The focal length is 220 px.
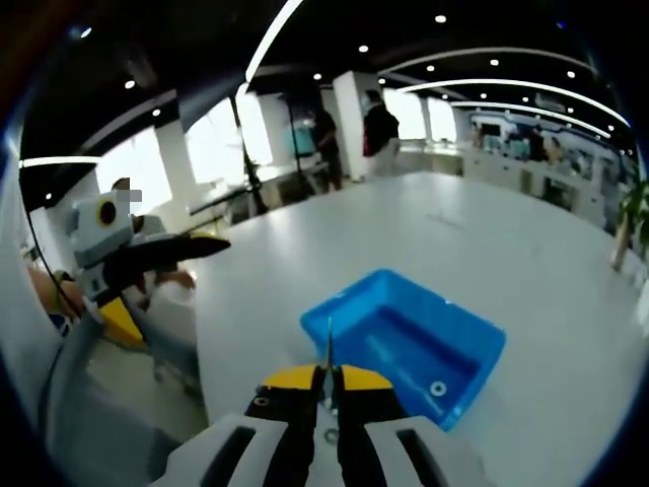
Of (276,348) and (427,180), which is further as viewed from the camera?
(427,180)

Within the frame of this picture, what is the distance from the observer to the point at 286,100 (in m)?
1.510

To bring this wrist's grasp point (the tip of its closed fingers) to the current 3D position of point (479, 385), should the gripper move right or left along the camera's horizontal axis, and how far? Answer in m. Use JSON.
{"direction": "right", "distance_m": 0.109}

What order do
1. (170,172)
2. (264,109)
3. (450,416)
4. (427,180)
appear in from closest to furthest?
(450,416) → (427,180) → (170,172) → (264,109)

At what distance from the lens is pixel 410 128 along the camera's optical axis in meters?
4.116

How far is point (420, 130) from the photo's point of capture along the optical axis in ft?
13.900

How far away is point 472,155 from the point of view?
1855 mm

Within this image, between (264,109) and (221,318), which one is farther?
(264,109)

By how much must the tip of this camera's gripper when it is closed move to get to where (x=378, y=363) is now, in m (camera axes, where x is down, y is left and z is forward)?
(0.048, -0.050, 0.076)

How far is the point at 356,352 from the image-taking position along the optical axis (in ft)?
0.718

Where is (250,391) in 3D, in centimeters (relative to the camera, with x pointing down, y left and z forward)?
(14.4, 8.3, 19.3)

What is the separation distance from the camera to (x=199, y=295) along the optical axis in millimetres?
371

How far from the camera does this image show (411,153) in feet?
5.036

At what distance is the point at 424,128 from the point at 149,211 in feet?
21.156

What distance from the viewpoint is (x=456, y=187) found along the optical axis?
73.6cm

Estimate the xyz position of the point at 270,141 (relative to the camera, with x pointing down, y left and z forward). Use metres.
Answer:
(-2.293, 1.107, 3.666)

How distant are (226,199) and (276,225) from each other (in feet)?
1.088

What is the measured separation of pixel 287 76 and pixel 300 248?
172.41 inches

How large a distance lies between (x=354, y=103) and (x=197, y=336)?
3.840m

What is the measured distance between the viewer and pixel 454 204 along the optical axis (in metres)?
0.565

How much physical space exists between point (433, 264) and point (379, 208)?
12.69 inches

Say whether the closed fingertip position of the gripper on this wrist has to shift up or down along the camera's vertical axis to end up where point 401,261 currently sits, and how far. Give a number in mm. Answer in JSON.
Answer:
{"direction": "up", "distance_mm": 57}

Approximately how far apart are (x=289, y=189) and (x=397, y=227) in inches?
99.35

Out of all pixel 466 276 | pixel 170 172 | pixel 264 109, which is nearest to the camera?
pixel 466 276

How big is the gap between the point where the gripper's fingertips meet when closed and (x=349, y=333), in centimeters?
12.4

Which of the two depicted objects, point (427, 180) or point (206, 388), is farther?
point (427, 180)

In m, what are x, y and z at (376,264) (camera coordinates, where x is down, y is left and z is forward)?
(0.010, -0.086, 0.366)
